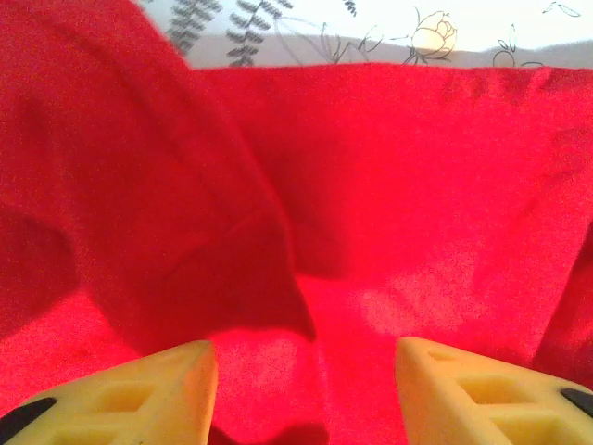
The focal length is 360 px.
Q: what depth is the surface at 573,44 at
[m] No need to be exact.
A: 0.15
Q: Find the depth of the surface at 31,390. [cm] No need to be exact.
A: 11
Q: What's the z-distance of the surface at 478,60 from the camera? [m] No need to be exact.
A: 0.14
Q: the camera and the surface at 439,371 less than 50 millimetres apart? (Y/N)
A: N.
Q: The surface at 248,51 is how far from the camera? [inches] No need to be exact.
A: 5
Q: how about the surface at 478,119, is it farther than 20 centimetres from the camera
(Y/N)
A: N.
